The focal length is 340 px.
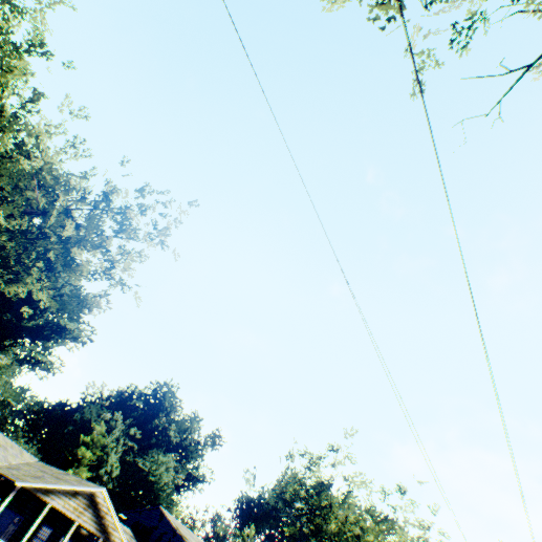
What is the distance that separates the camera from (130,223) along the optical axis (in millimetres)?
19471

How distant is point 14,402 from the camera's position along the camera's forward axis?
72.0 metres

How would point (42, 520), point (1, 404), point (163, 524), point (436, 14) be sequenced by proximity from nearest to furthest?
point (436, 14), point (42, 520), point (163, 524), point (1, 404)

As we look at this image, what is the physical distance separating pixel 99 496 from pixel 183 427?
4177cm

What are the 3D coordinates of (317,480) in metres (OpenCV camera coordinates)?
(4.85, 23.61, 38.59)

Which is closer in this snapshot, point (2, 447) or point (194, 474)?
point (2, 447)

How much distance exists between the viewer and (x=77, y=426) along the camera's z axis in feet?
161

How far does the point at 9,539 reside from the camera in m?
21.2

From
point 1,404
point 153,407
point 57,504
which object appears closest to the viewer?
point 57,504

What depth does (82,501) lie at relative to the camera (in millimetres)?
21920

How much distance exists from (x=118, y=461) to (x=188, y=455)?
12205mm

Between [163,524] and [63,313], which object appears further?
[63,313]

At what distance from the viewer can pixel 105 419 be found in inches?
2195

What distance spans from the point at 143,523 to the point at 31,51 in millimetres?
48631

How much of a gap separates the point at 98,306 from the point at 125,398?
18305mm

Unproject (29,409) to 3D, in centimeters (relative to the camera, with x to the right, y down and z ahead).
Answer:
(-4187, 2386, 5470)

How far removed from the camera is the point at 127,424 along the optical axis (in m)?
52.8

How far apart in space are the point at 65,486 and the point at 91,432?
29.0m

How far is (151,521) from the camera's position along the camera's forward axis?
1573 inches

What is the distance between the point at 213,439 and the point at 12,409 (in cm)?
4942

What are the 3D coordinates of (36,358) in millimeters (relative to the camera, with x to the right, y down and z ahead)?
(-34985, 12874, 46915)

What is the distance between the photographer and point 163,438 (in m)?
59.6

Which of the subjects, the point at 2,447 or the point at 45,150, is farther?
the point at 2,447
